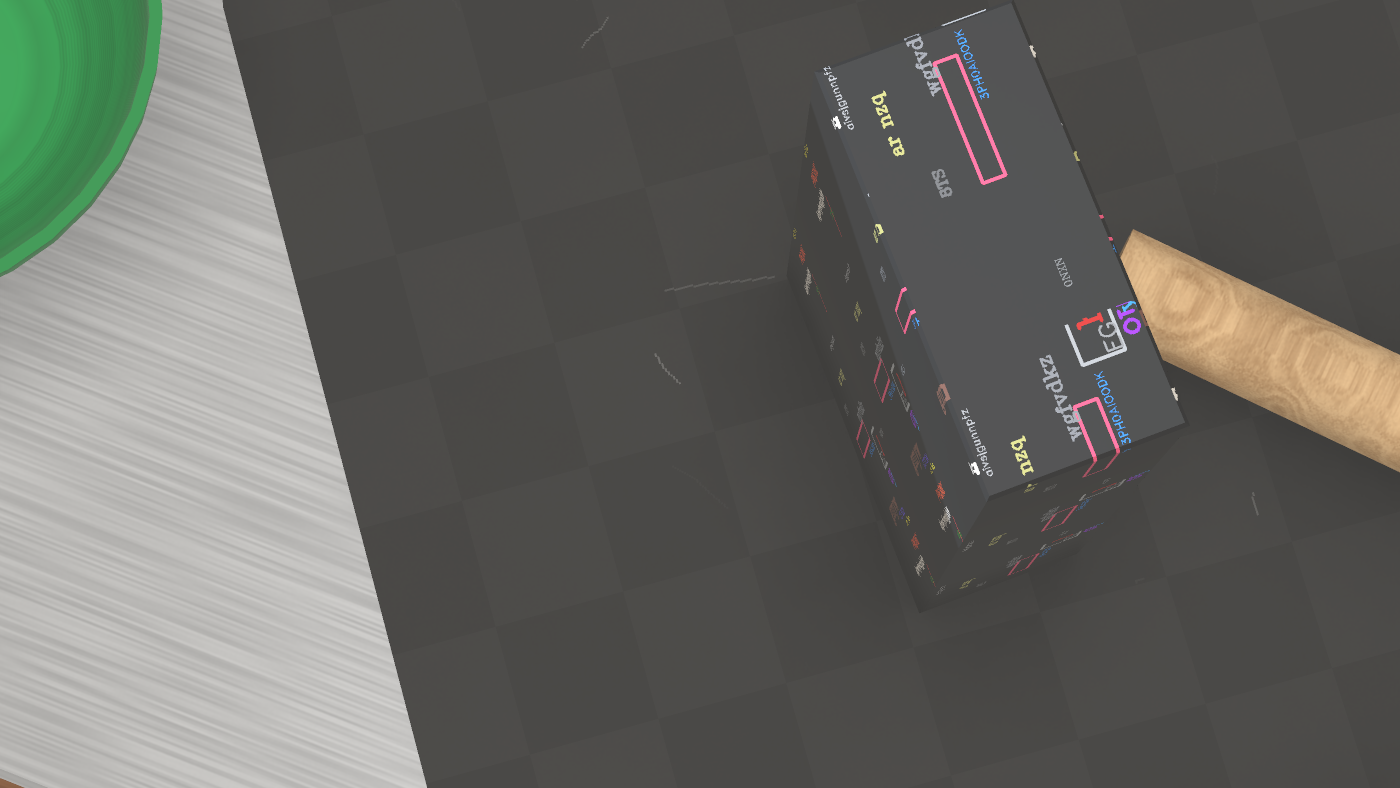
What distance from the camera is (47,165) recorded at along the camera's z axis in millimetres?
735

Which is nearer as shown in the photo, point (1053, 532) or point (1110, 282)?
point (1110, 282)

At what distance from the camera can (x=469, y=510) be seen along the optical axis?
729mm

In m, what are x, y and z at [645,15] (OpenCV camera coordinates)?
(-0.013, -0.092, 0.752)

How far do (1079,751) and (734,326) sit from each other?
0.421 ft

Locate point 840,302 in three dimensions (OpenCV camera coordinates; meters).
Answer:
(0.030, -0.019, 0.659)

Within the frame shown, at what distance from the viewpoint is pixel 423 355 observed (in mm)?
736

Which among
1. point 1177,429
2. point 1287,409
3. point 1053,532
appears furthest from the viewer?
point 1287,409

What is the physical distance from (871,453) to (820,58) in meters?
0.106

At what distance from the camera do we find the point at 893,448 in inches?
26.02

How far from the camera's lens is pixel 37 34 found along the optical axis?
2.448 ft

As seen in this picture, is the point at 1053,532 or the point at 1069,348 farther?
the point at 1053,532

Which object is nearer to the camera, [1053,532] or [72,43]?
[1053,532]

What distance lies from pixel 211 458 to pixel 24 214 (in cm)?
7.2

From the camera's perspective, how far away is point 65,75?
0.743 m

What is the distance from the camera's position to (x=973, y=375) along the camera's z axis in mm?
564

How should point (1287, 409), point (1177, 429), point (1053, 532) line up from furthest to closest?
point (1287, 409) → point (1053, 532) → point (1177, 429)

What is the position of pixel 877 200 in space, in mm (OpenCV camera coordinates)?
(33, -35, 570)

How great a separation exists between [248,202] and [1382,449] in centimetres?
27.3

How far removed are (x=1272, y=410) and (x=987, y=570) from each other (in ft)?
0.280

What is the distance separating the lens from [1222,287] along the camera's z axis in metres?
0.715

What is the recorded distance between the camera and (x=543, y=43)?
75.1 centimetres

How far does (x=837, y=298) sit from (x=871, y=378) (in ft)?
0.065
